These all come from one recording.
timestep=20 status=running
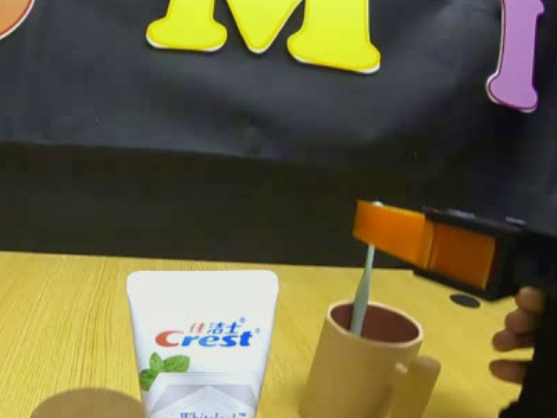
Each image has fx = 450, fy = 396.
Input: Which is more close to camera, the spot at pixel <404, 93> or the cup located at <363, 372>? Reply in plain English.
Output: The cup located at <363, 372> is in front.
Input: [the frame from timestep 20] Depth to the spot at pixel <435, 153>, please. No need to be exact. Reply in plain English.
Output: Its depth is about 704 millimeters.
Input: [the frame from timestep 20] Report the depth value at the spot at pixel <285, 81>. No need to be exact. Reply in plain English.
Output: Maybe 616 millimeters.
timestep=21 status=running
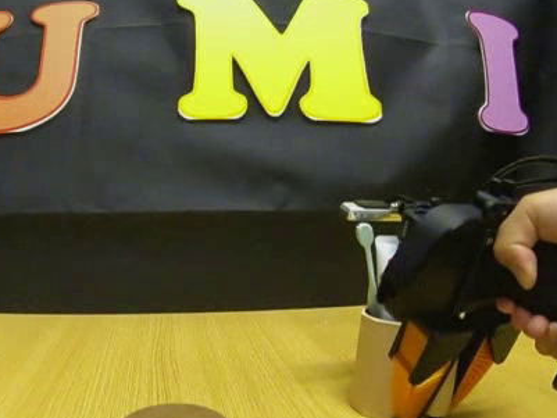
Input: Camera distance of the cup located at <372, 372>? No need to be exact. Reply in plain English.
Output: The cup located at <372, 372> sits about 334 millimeters away.
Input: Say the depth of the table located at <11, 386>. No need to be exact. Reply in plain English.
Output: About 340 millimeters from the camera.
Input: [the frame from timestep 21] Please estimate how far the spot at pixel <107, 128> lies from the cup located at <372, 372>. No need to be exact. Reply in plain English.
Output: The distance is about 537 millimeters.
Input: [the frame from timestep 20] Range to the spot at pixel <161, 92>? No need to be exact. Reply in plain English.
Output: The depth is 565 millimeters.
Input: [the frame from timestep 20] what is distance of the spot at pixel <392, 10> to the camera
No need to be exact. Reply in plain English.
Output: About 645 millimeters.
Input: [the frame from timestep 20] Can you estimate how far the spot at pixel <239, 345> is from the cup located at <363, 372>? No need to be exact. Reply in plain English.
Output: 181 millimeters or so.
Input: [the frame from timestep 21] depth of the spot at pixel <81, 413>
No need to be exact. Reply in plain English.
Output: It's roughly 310 millimeters from the lens.
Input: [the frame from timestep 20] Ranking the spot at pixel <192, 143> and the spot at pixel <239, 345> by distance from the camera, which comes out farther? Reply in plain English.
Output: The spot at pixel <192, 143> is deeper.
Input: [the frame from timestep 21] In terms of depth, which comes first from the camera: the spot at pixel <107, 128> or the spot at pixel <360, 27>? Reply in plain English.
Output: I'd say the spot at pixel <107, 128>.
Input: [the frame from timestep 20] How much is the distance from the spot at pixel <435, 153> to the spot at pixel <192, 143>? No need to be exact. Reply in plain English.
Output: I get 392 millimeters.
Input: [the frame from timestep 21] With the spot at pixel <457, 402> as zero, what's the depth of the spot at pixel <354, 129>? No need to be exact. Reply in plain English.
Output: About 440 millimeters.
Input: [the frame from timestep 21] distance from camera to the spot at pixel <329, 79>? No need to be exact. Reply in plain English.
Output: 739 millimeters or so.
